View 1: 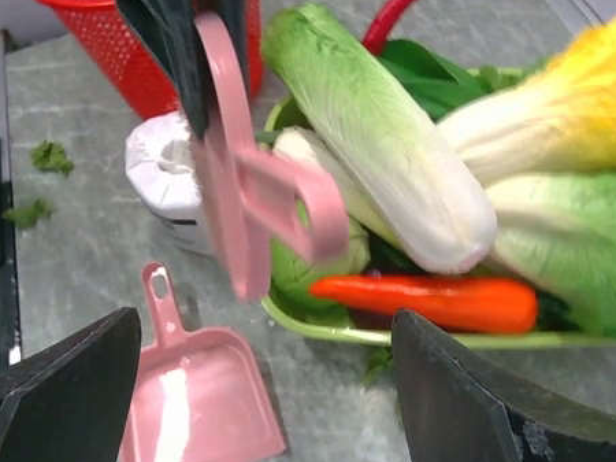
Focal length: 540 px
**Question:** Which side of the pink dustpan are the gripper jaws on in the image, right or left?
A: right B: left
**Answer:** A: right

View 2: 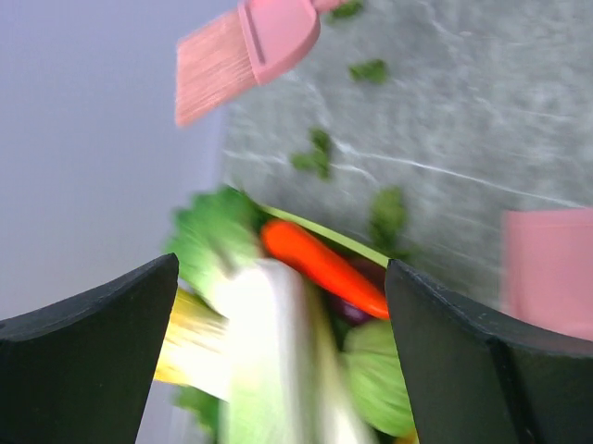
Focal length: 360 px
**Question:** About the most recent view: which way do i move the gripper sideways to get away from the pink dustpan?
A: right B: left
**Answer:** B: left

